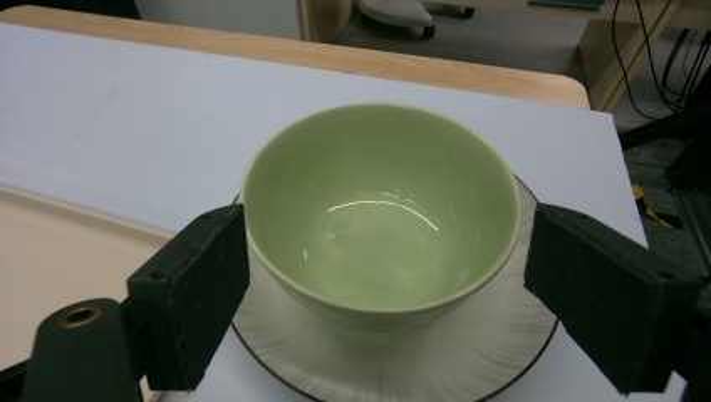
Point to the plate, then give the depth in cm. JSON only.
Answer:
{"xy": [393, 365], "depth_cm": 16.7}

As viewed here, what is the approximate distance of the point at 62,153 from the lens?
28.3cm

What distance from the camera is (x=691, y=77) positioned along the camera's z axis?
3.970 ft

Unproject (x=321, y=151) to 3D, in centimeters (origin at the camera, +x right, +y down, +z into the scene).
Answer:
(-1.8, -2.7, 19.7)

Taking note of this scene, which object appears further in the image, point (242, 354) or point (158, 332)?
point (242, 354)

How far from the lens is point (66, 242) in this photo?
0.22 meters

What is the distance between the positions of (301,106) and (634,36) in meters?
1.21

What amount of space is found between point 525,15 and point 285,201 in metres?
2.05

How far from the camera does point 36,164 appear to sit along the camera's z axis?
0.900ft

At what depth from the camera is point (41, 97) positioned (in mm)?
338

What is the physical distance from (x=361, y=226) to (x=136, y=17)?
5.006ft

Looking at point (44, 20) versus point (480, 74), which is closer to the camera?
point (480, 74)

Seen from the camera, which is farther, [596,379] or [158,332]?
[596,379]

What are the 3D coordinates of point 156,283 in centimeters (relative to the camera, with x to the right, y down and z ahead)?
(-3.4, 1.4, 6.2)

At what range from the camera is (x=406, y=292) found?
18.9 centimetres

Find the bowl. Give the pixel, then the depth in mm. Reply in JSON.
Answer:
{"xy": [381, 210], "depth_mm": 215}

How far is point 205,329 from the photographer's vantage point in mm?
74

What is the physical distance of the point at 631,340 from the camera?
6.7cm

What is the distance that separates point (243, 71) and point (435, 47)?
55.16 inches
